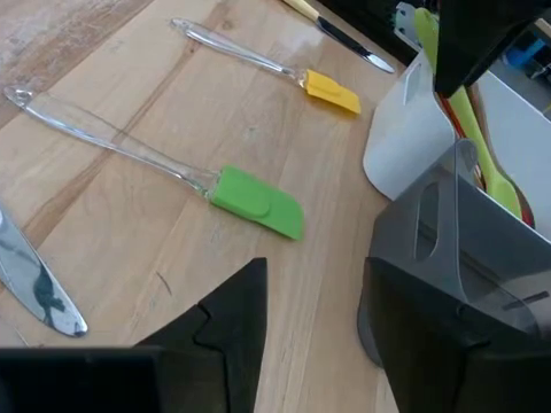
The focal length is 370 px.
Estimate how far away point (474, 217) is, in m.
0.273
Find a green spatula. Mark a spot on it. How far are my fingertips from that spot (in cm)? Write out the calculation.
Where the fingertips would meet: pixel (314, 272), depth ≈ 10.9 cm
Green spatula: pixel (260, 204), depth ≈ 22.8 cm
Ahead = object depth - fingertip depth = 22.8 - 10.9 = 11.9 cm
Right of the fingertips ≈ -2.2 cm
Down from the fingertips ≈ -2.1 cm
Distance = √(ahead² + right² + down²) = √(11.9² + (-2.2)² + (-2.1)²) = 12.3 cm
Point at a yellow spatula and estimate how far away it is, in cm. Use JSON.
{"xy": [333, 92], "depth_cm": 33.1}
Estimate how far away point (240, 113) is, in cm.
26.8
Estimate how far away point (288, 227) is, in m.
0.232
